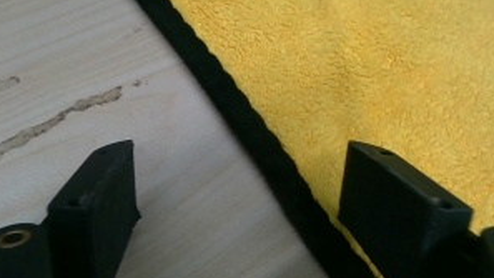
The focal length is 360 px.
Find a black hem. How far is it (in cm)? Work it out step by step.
Pixel: (245, 120)
Opposite edges: (246, 152), (272, 133)
Apparent span = sqrt((272 - 246)**2 + (152 - 133)**2) = 32 px
True span ~ 1.1 cm
Depth = focal length * true span / apparent span = 360 * 1.1 / 32 = 12.4 cm
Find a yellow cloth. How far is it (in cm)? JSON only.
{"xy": [395, 49], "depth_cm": 14.2}
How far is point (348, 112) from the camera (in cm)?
12.9
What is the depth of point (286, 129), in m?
0.12
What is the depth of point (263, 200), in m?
0.11
